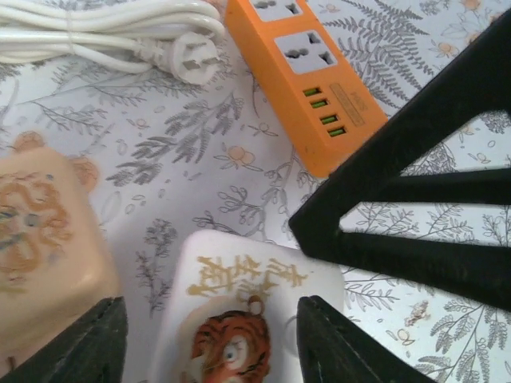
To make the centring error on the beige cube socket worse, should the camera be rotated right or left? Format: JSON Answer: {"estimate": "right"}
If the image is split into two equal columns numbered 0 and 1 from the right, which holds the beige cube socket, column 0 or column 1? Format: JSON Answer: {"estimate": "column 1"}
